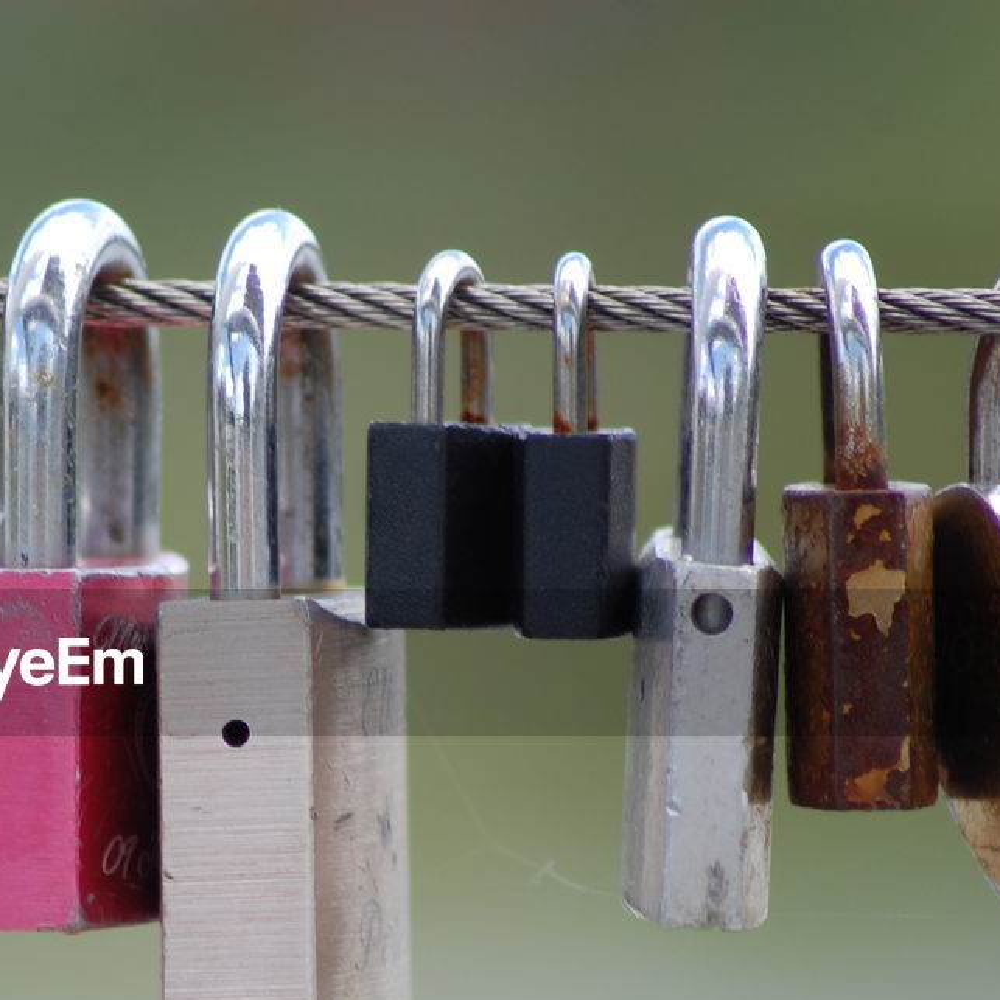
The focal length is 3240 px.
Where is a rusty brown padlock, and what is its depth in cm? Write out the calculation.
Position in the image: (857, 585)
Endpoints: (848, 240), (865, 804)
Size in the image = sqrt((865 - 848)^2 + (804 - 240)^2) = 564 px
True size: about 4.7 cm
Depth = focal length * true size / size in the image = 3240 * 4.7 / 564 = 27.0 cm
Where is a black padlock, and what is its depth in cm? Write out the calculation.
Position in the image: (574, 492)
Endpoints: (574, 254), (577, 635)
Size in the image = sqrt((577 - 574)^2 + (635 - 254)^2) = 381 px
True size: about 3.2 cm
Depth = focal length * true size / size in the image = 3240 * 3.2 / 381 = 27.2 cm
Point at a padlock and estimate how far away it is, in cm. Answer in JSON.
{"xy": [277, 719], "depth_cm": 27.2}
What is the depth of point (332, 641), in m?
0.276
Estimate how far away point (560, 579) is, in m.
0.268
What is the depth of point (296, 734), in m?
0.273
